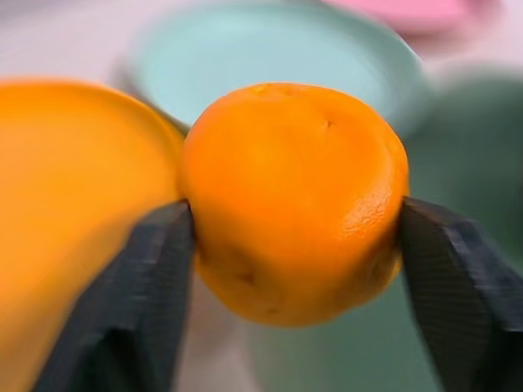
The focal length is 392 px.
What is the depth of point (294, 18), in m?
0.343
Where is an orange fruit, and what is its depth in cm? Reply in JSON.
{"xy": [292, 201], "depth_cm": 8.9}
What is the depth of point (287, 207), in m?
0.088
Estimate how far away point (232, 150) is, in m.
0.097
